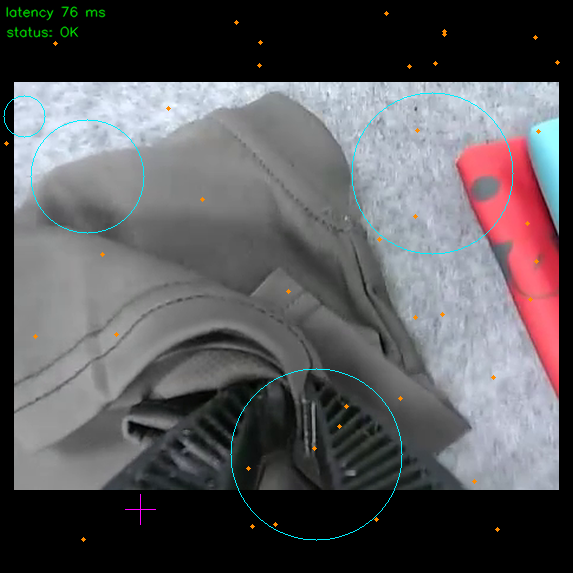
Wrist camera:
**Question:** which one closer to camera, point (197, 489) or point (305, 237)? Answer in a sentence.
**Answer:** That's point (197, 489).

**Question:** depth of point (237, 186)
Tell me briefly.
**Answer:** Maybe 17.5 cm.

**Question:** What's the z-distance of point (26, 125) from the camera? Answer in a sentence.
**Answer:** It's 19.1 cm away.

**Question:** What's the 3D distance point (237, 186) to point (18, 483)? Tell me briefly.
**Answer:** Just about 10.9 cm.

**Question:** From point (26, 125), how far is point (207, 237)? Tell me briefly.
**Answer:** About 7.8 cm, straight-line.

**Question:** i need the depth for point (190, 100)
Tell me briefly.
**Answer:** Approximately 20.1 cm.

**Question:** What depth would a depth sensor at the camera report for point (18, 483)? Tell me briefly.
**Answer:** 15.8 cm or so.

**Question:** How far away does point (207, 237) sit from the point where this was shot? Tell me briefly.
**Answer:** About 17.1 cm.

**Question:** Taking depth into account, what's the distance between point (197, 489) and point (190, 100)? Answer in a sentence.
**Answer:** They're about 15.2 cm apart.

